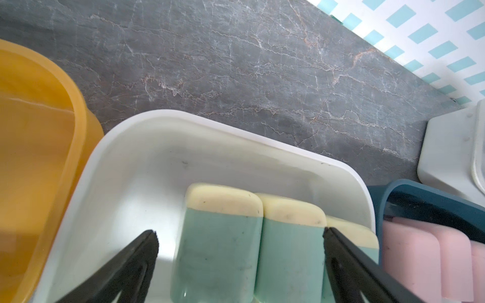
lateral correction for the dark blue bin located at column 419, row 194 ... right
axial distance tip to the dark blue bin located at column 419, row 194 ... 4.2 inches
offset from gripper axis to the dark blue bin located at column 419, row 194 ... 9.1 inches to the right / 2.3 inches down
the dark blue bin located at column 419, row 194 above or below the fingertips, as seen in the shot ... above
